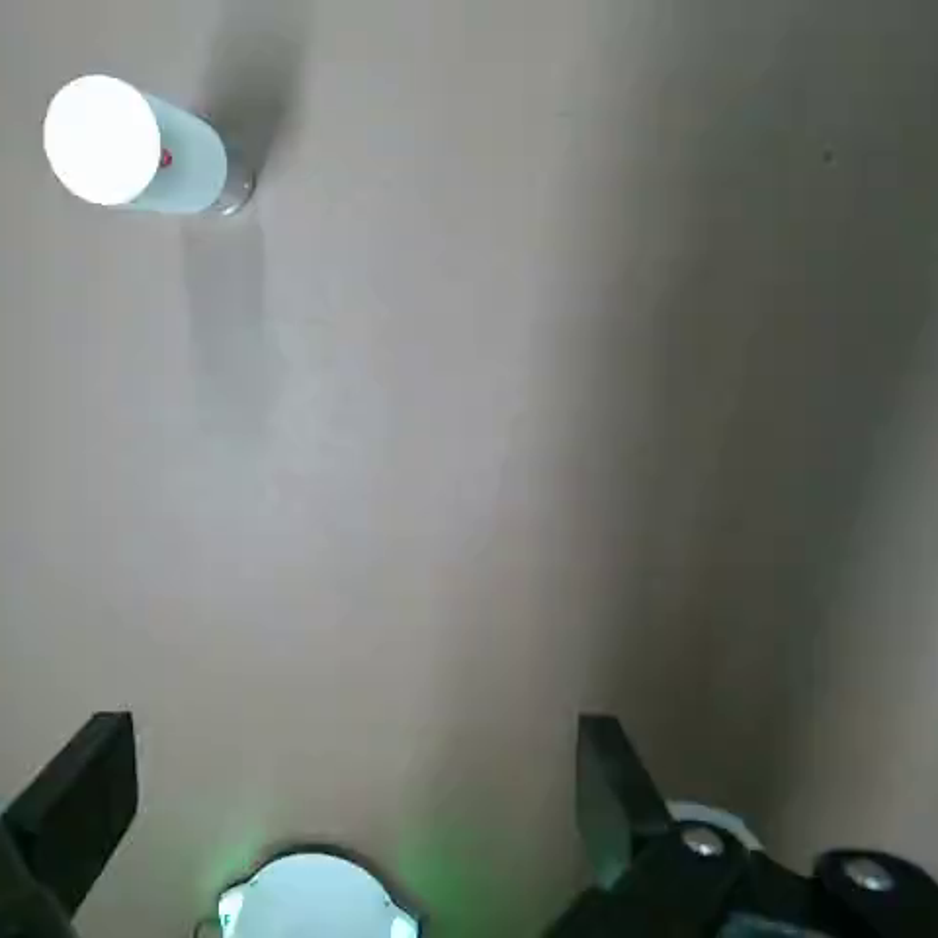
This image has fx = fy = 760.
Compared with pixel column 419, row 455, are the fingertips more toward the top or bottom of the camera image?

Bottom.

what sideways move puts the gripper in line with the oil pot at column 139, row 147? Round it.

Left 13 centimeters.

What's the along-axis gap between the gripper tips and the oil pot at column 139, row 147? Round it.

24 centimeters.

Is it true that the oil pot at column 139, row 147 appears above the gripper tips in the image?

Yes.

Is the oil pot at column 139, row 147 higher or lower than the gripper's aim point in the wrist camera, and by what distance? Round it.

Up 19 centimeters.

